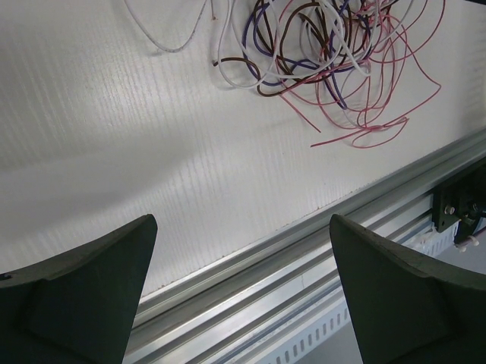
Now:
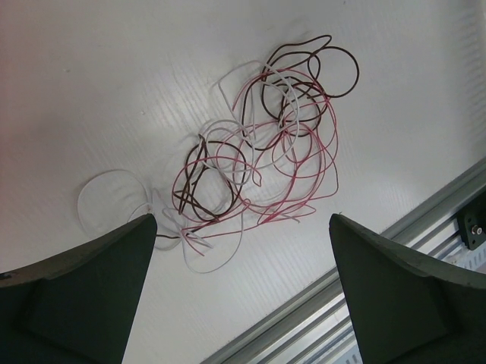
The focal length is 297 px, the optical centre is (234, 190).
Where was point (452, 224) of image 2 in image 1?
[427, 199]
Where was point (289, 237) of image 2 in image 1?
[277, 152]
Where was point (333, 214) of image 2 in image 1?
on the gripper
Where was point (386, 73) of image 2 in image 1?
out of view
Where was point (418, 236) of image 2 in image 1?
[397, 203]
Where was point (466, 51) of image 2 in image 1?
out of view
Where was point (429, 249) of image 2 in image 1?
[402, 223]
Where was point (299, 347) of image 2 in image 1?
[253, 314]
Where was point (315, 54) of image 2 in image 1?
out of view
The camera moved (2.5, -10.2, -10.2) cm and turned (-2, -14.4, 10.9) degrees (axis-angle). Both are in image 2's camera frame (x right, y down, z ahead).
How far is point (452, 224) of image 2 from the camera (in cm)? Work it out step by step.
Same point in image 1: (427, 199)
Lens distortion: too large to triangulate
Depth ≈ 40.4 cm
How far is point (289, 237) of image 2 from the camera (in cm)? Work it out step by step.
Same point in image 1: (277, 152)
Lens distortion: small
With the camera's turn undone = (277, 152) rotated by (2, 14.4, -10.9) degrees = (348, 123)
Shift in y = 123 − 237 = -114 px
Pixels from centre = 123 − 190 = -67 px
Depth = (focal length × move down − pixels from centre × move ahead) ÷ shift = (297 × (-10.2) − (-67) × (-10.2)) ÷ (-114) = (-3029.4 − 683.4) ÷ (-114) = -3712.8 ÷ (-114) = 32.6 cm
